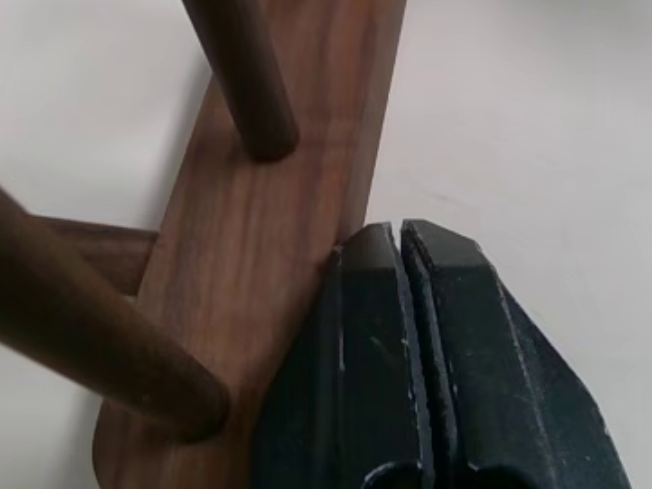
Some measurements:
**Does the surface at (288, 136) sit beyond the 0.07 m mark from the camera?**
yes

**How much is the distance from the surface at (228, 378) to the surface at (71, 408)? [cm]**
Straight line: 2.9 cm.

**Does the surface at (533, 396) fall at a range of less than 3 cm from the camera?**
no

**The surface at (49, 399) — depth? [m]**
Somewhere near 0.104 m.

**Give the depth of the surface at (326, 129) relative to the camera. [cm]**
Its depth is about 10.3 cm.

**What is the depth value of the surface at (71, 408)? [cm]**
Roughly 10.4 cm from the viewpoint.

